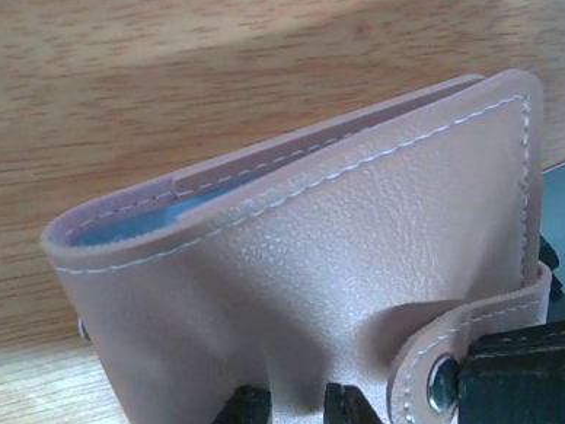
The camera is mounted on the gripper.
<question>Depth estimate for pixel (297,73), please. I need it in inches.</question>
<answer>3.4</answer>
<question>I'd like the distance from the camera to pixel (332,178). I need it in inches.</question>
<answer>3.1</answer>
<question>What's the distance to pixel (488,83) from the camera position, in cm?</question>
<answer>8.6</answer>
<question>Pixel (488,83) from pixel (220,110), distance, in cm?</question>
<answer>4.1</answer>
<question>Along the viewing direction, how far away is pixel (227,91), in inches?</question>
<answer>3.3</answer>
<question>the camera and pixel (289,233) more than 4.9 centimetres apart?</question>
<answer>yes</answer>
